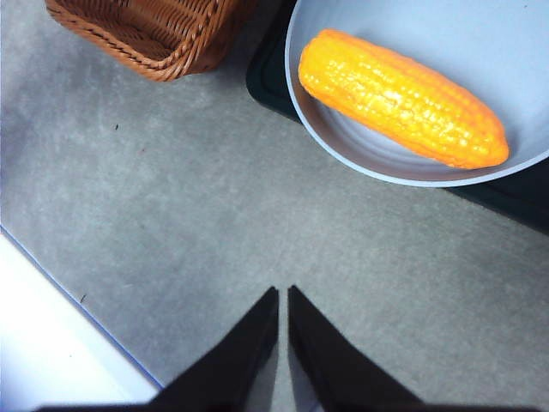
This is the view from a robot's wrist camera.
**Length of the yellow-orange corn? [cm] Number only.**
13.2

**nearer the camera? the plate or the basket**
plate

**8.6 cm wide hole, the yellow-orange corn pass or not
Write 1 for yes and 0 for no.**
1

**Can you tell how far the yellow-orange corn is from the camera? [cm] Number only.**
21.7

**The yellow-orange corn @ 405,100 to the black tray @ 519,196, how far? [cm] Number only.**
8.7

